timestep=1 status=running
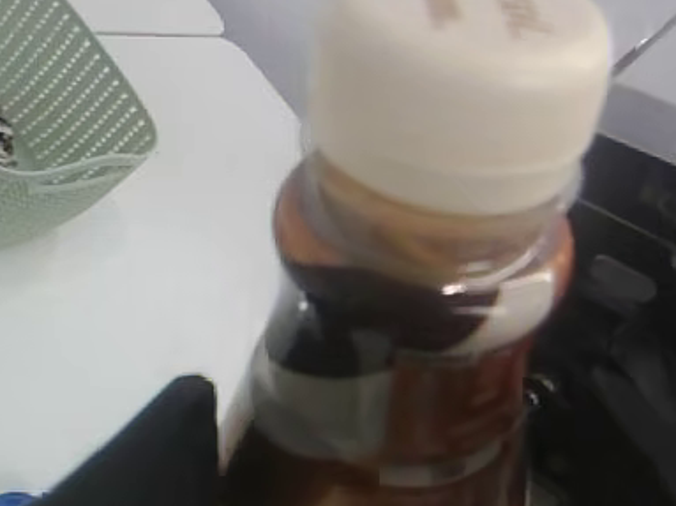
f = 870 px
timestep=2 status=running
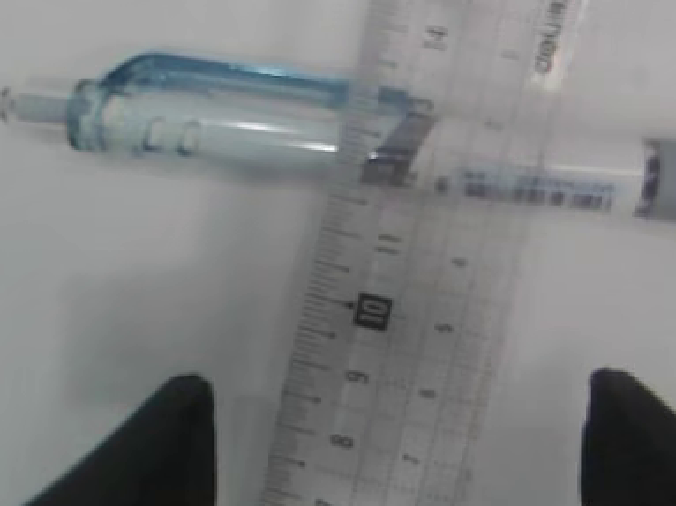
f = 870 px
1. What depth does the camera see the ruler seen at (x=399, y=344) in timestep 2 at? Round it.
Approx. 0.13 m
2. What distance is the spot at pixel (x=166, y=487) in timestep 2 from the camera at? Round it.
Approx. 0.10 m
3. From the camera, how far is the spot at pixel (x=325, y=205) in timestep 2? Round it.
Approx. 0.13 m
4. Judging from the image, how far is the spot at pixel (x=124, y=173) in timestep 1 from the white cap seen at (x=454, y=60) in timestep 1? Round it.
Approx. 0.44 m
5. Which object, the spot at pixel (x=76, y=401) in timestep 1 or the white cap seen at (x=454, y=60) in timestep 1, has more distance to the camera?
The spot at pixel (x=76, y=401) in timestep 1
